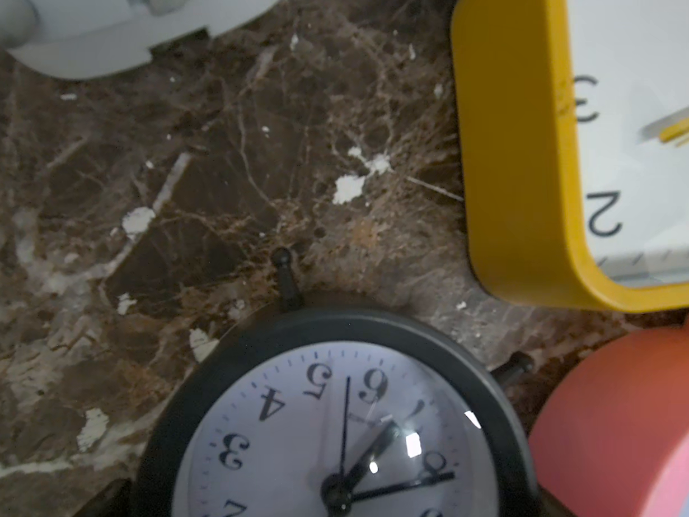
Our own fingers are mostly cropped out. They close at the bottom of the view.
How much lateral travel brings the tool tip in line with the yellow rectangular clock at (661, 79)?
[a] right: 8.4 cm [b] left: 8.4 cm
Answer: [a]
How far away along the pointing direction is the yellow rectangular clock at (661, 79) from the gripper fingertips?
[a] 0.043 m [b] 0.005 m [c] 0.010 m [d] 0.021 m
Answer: [a]
